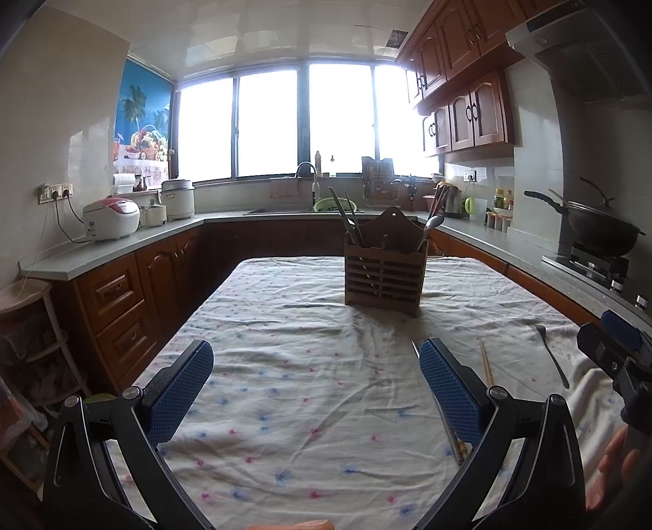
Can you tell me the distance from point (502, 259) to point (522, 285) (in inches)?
5.11

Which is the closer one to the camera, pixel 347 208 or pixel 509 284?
pixel 509 284

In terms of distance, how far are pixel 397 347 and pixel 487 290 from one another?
348 mm

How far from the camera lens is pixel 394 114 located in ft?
6.434

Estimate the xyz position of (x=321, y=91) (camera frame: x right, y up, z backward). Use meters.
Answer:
(0.074, 1.649, -1.936)

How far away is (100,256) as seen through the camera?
705 mm

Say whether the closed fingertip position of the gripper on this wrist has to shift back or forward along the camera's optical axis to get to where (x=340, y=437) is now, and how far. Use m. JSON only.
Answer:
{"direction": "forward", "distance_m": 0.067}

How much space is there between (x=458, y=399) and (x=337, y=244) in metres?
1.542

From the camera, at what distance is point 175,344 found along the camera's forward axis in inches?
13.21

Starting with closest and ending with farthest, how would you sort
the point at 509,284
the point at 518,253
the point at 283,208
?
the point at 509,284 < the point at 518,253 < the point at 283,208

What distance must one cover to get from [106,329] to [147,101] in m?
1.988

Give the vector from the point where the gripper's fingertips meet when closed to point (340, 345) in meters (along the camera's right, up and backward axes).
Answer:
(0.038, -0.077, -0.216)

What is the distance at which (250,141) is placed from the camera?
83.25 inches

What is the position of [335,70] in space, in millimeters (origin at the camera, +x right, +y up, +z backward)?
(204, 1883, -1856)

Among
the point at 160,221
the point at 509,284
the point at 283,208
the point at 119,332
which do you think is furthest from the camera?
the point at 283,208

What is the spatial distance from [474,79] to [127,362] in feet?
7.390

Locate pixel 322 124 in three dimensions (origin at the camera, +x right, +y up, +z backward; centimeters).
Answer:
(8.3, 130.6, -203.8)

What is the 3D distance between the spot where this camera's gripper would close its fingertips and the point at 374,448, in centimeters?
15.1

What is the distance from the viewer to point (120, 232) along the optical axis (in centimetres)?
98.0

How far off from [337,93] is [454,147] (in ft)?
4.073

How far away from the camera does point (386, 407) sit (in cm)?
23.2

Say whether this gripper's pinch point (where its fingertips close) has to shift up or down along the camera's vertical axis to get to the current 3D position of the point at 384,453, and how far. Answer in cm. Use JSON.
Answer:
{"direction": "down", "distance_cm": 13.3}

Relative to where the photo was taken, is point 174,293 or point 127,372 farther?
point 174,293

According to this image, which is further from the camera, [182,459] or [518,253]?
[518,253]

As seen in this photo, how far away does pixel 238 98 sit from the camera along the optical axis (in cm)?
196.2

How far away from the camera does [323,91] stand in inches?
76.27

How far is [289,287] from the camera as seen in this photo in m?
0.557
